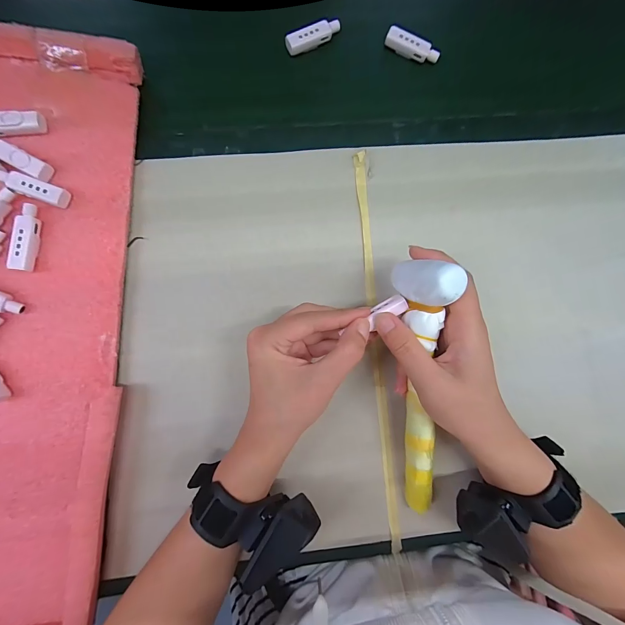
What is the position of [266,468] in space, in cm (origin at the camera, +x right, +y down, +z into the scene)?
(-3.3, 11.3, 22.7)

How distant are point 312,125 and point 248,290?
0.180 m

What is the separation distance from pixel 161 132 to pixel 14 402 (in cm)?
27.4

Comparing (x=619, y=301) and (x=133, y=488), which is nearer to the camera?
(x=133, y=488)

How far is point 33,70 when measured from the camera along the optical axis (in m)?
0.284

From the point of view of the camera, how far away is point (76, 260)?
10.72 inches

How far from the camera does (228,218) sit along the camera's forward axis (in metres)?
0.303

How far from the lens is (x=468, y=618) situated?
0.186 metres

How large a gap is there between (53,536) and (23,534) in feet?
0.088

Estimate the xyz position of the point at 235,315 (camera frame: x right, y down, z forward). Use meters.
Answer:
(-0.073, 0.003, 0.296)

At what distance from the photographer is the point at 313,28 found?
0.315 meters

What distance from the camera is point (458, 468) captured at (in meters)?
0.298

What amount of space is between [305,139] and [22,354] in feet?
1.052

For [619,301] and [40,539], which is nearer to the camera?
[40,539]

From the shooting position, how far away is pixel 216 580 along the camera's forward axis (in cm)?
23.2

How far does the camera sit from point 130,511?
0.273 metres

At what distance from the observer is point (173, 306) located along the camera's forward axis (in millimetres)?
291

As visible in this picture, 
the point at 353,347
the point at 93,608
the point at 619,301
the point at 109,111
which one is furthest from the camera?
the point at 619,301

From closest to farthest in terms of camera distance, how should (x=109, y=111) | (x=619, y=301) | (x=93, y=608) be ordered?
(x=93, y=608)
(x=109, y=111)
(x=619, y=301)

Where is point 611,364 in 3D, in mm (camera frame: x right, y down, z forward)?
(300, 52, 314)

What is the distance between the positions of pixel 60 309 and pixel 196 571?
0.234 meters

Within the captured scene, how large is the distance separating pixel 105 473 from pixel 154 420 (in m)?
0.050

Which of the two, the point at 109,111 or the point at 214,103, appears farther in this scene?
the point at 214,103
